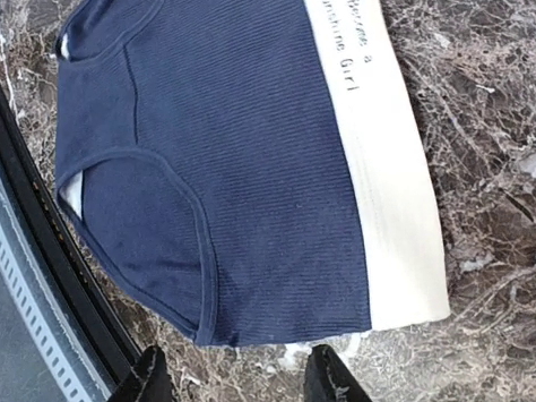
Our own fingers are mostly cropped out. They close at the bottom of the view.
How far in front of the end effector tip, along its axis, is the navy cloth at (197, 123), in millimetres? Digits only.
141

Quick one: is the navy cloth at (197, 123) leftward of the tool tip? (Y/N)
Y.

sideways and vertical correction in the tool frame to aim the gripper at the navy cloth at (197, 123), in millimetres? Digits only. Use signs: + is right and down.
-22, -27

